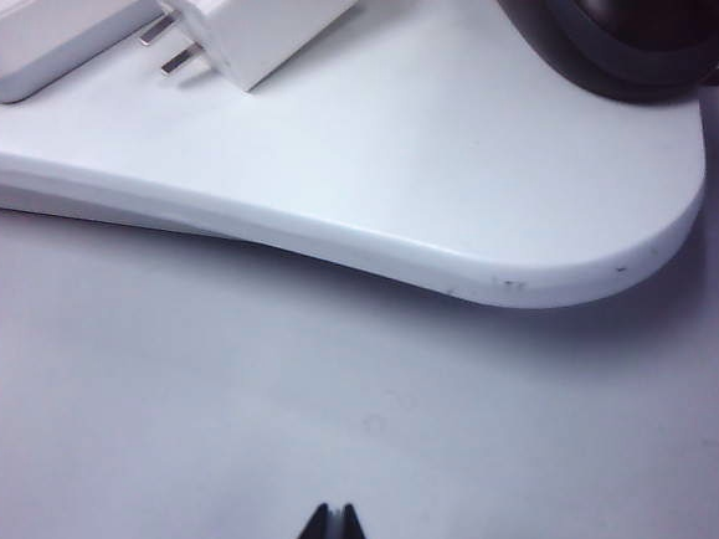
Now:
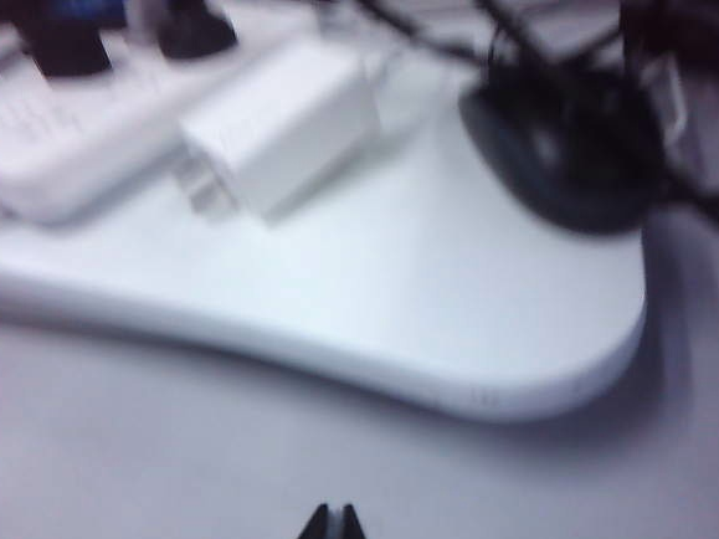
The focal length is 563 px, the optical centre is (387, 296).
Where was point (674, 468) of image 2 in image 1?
[717, 369]
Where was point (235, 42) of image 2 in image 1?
out of view
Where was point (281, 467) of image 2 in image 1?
[277, 370]
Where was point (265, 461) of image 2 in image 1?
[260, 364]
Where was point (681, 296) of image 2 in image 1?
out of view
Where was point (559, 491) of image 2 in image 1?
[586, 393]
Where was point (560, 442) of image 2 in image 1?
[588, 342]
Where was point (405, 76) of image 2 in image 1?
out of view
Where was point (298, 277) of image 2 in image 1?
[289, 153]
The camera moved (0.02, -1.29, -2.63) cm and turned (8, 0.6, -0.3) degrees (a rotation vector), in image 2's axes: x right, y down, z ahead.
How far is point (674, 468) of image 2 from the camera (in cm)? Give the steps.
Match in image 1: (717, 369)
Lens distortion: small
Without the rotation = (717, 369) rotated by (-8, -0.6, 0.3) degrees = (718, 452)
Shift in x = 718 - 674 = 44 px
Pixels from centre = 718 - 387 = 331 px
Depth = (focal length * move right - pixels from centre * move ahead) / shift = (563 * 0.02 - 331 * (-2.63)) / 44 = (11.26 - (-870.53)) / 44 = 881.79 / 44 = 20.0 cm
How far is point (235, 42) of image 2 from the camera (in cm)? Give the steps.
Match in image 1: out of view, so can't triangulate
Estimated depth ~ 28.7 cm
